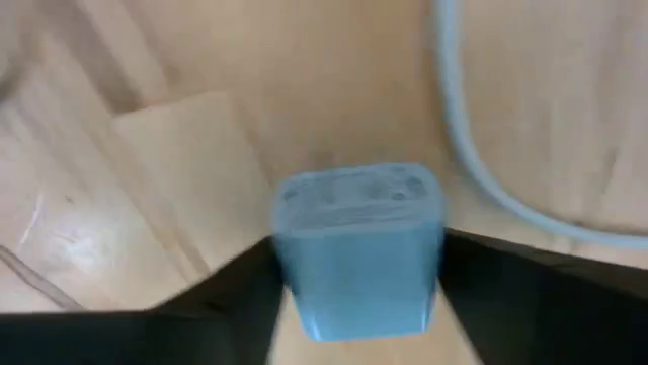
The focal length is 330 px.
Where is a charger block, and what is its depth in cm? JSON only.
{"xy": [358, 243], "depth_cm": 8.2}
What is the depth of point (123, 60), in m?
0.081
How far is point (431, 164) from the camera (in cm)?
9.6
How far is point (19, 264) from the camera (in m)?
0.119
